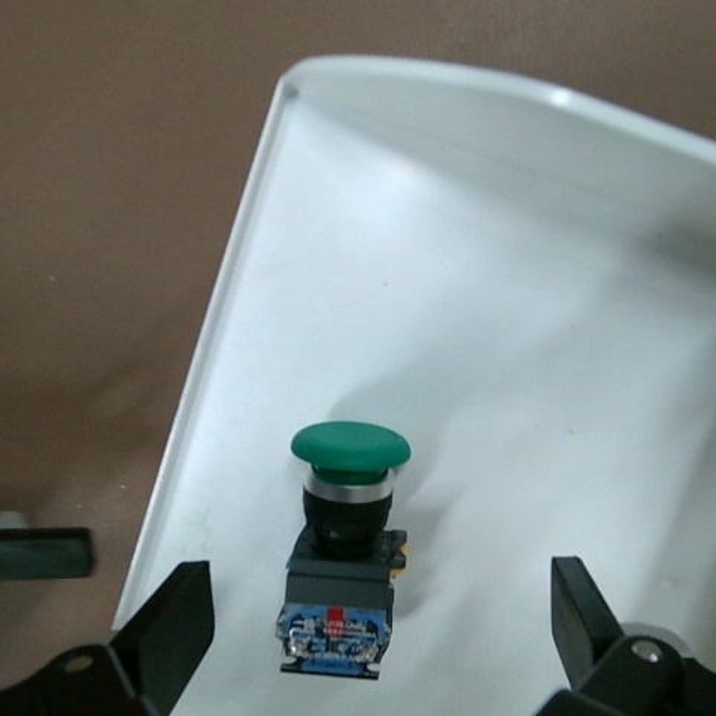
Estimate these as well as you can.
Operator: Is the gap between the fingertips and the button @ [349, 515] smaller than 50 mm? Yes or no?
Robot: yes
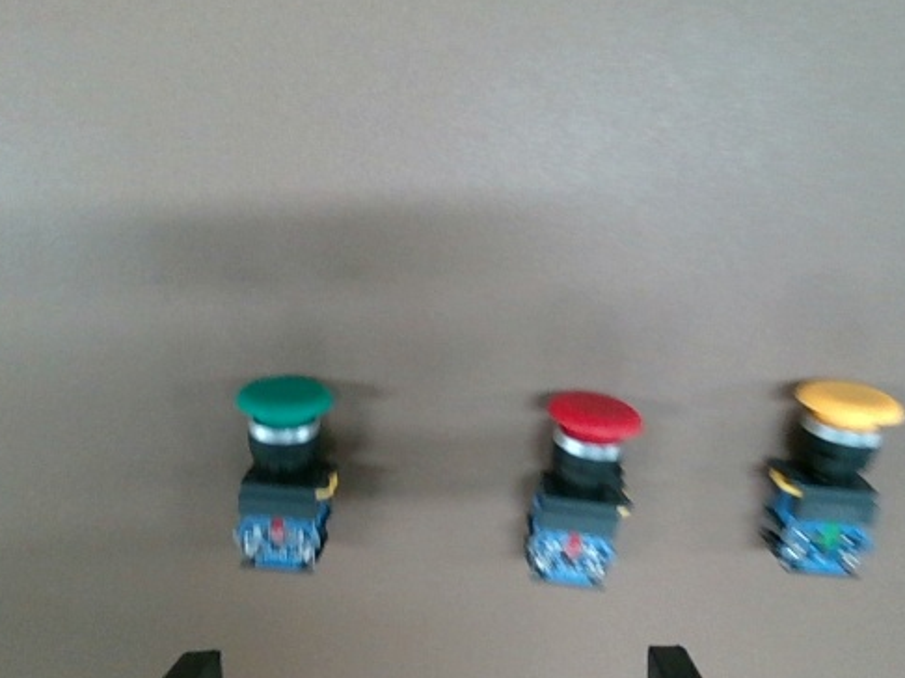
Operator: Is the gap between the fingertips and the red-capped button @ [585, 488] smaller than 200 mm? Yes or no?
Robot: yes
